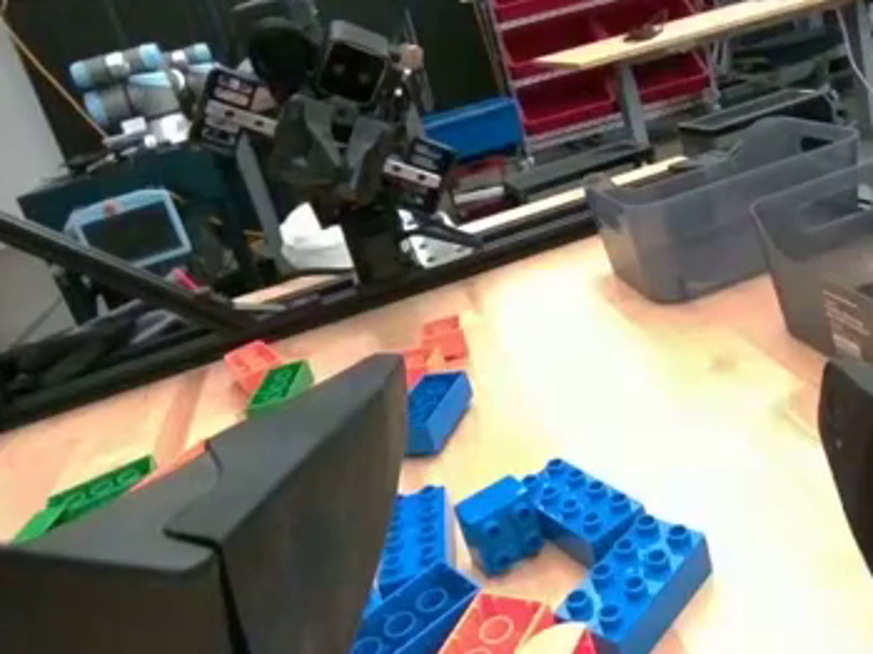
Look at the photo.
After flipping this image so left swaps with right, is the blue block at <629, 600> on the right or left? Left
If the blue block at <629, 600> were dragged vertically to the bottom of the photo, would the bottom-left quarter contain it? No
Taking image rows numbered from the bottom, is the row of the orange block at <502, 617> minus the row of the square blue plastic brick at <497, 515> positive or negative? Negative
